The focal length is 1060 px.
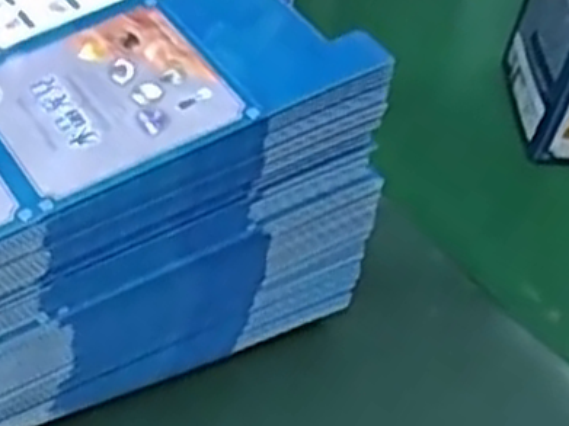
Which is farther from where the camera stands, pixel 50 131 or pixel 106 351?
pixel 106 351

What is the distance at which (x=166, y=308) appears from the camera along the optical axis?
41.9cm

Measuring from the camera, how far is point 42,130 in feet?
1.22

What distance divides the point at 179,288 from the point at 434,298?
13.3 cm

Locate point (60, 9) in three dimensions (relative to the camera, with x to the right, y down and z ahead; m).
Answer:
(-0.089, -0.082, 0.417)

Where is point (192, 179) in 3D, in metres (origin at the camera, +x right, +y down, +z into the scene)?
(-0.033, -0.012, 0.385)

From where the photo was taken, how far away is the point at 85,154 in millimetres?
367

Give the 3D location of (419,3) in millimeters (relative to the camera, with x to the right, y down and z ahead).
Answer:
(77, -124, 665)

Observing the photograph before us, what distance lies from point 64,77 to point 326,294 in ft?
0.50

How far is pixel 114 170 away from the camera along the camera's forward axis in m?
0.36

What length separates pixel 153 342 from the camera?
1.394 ft

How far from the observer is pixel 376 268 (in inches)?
19.77

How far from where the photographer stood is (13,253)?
0.35 metres

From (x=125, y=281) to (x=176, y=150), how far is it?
56mm

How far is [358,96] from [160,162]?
8.2cm

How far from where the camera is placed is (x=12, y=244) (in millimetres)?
351

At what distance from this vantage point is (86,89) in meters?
0.39

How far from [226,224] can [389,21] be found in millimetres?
297

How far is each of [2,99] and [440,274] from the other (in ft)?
0.74
